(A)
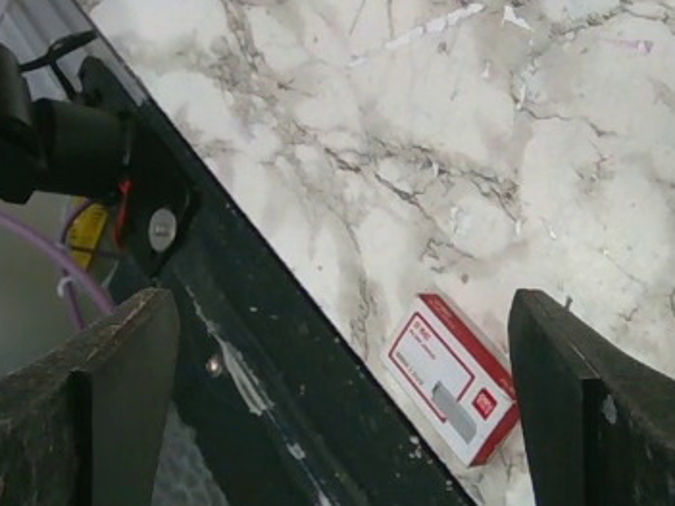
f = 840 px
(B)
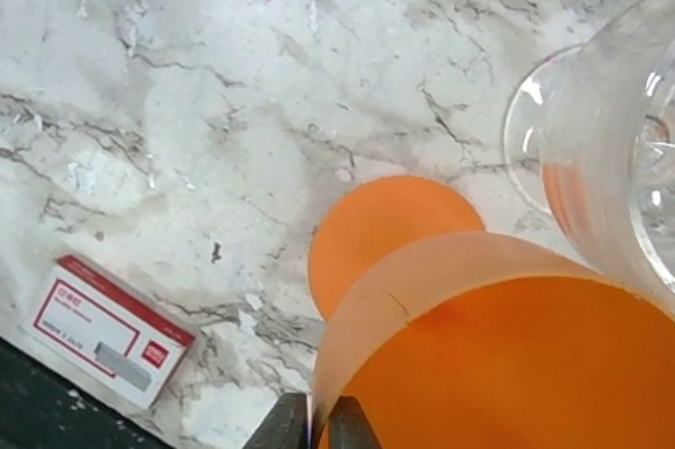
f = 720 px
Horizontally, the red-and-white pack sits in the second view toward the left.
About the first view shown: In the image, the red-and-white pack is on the right.
